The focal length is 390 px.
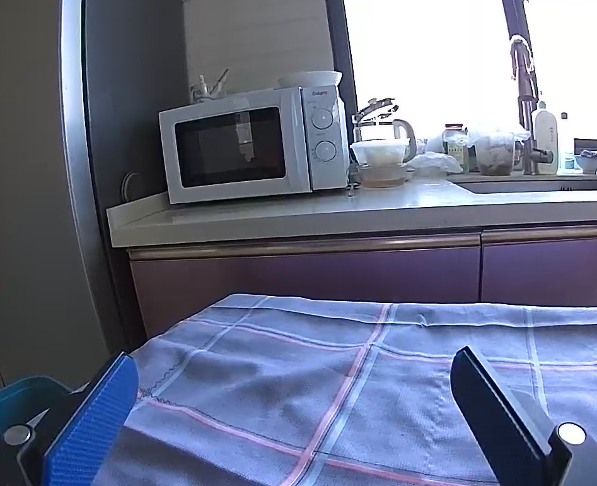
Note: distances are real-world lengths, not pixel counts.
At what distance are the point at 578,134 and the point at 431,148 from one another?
623mm

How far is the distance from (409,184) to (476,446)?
833mm

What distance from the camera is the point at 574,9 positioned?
105.2cm

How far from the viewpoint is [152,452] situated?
0.25 metres

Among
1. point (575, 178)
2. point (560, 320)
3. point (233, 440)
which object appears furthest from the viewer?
point (575, 178)

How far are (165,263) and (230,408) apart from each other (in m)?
0.54

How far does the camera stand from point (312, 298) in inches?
29.30

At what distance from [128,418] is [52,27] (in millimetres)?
772

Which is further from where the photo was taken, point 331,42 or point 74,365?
point 331,42

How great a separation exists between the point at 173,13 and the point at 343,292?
108.1 centimetres

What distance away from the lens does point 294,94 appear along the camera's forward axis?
837 mm

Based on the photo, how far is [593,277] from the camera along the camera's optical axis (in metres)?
0.63

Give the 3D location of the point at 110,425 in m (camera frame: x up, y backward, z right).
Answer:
(-0.050, -0.088, -0.051)

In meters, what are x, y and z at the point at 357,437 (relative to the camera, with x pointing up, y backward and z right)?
(-0.143, -0.259, 0.044)

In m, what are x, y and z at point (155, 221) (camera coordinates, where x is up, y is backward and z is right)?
(0.047, -0.814, -0.315)

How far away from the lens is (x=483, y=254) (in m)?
0.67

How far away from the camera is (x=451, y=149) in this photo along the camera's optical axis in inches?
46.26

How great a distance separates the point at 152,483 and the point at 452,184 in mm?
965

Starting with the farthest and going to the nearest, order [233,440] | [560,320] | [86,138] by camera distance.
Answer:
[86,138], [560,320], [233,440]

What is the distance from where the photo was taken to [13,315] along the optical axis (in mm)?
806

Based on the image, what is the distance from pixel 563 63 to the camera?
1.13 meters

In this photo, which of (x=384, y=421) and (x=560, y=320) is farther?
(x=560, y=320)

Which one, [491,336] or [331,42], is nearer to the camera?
[491,336]
